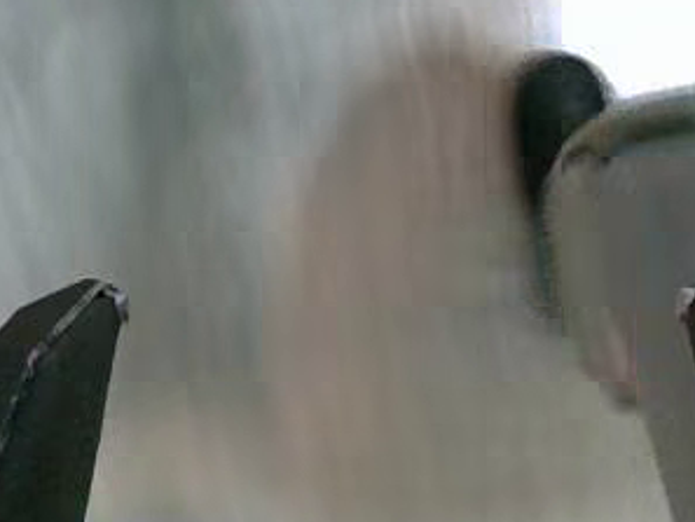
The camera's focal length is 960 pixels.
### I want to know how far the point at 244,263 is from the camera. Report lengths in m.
0.671 metres

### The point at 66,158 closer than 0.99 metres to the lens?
yes

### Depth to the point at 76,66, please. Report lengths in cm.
65.0 centimetres

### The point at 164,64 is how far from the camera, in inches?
25.0 inches

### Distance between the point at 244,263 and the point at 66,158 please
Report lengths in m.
0.147 metres

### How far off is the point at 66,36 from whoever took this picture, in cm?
64.4 centimetres

